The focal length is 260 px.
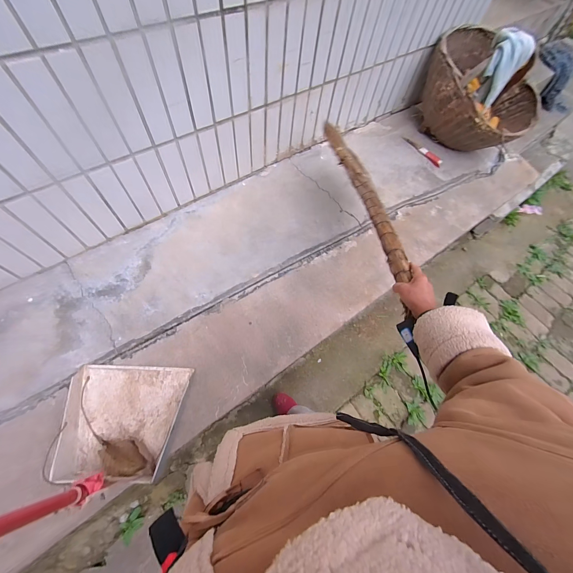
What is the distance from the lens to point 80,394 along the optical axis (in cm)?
67.0

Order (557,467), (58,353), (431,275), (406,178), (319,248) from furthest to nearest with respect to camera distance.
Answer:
(431,275)
(406,178)
(319,248)
(58,353)
(557,467)

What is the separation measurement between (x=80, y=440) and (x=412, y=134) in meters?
1.66

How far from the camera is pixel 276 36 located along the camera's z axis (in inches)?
27.68

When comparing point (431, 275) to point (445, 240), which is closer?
point (445, 240)

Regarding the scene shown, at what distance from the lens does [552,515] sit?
0.13 meters

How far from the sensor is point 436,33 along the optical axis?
1030 mm

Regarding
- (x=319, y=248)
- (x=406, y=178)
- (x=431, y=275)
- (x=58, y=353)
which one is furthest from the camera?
(x=431, y=275)

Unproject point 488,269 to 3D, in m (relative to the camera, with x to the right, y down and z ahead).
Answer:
(1.208, -0.104, 1.553)

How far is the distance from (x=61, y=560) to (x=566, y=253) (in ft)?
9.22

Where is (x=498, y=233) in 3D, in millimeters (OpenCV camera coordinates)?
(1332, -330, 1631)

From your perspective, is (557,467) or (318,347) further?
(318,347)

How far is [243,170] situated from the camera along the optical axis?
3.275 ft

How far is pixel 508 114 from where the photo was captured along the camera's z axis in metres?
1.18

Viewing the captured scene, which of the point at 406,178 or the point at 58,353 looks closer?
the point at 58,353

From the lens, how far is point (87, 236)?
0.81m

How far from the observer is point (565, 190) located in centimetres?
175.8

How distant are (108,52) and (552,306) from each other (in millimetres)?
2236

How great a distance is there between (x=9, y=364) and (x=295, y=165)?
1121 mm

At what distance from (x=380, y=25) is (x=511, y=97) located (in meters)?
0.71

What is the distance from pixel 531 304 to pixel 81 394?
2.13m

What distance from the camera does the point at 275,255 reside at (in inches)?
35.81

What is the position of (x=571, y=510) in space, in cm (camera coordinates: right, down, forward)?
(14.1, 11.1, 12.9)
